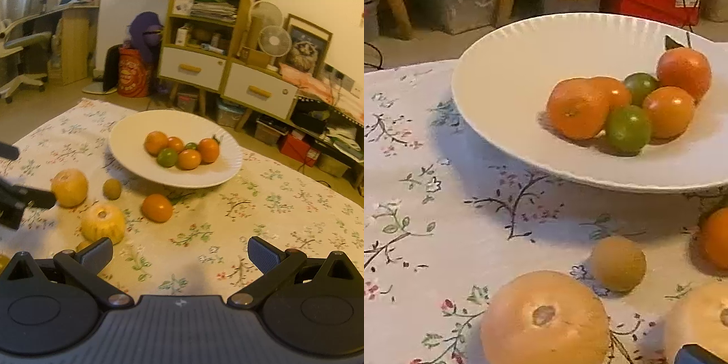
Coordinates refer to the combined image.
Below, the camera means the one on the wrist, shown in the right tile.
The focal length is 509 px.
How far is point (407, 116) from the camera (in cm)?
34.9
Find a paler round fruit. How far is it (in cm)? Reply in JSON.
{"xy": [720, 326], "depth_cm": 19.0}
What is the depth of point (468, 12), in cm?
113.1
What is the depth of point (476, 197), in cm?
28.7
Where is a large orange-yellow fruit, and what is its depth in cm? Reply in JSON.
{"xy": [545, 331], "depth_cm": 18.6}
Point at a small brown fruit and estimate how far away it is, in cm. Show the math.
Pixel: (619, 263)
Edges: (592, 247), (641, 280)
Span in the image = sqrt((641 - 592)^2 + (280 - 247)^2) = 59 px
Physical span: about 2.9 cm
Depth = focal length * physical span / span in the image = 509 * 2.9 / 59 = 25.0 cm
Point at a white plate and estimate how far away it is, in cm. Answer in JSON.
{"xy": [514, 82], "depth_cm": 33.5}
